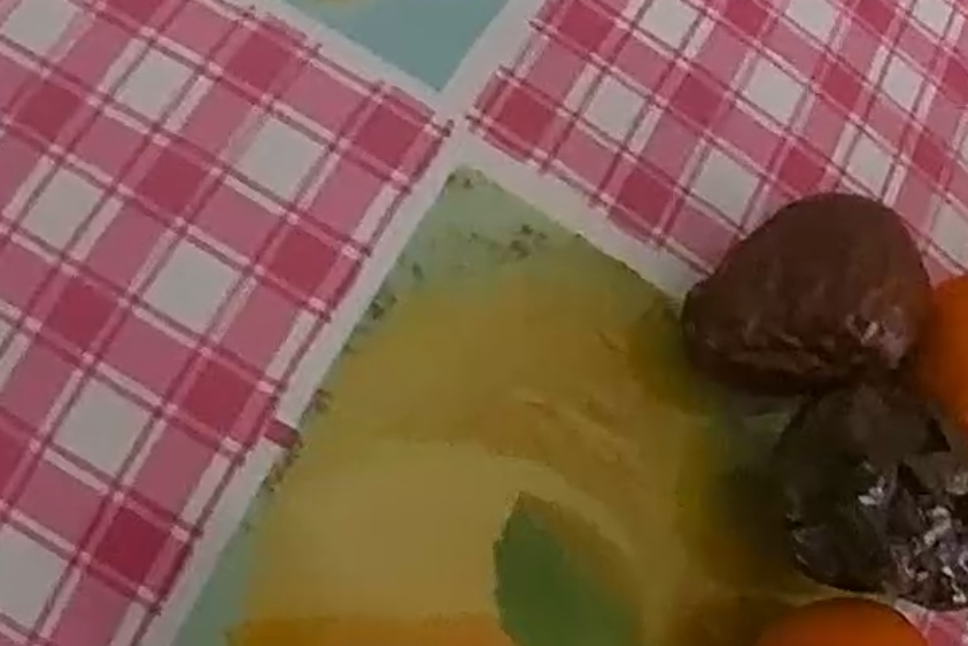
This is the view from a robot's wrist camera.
* **the dark wrinkled fruit near 819,295 width estimate:** 3.1 centimeters
* **distance camera to the dark wrinkled fruit near 819,295:** 15.6 centimeters
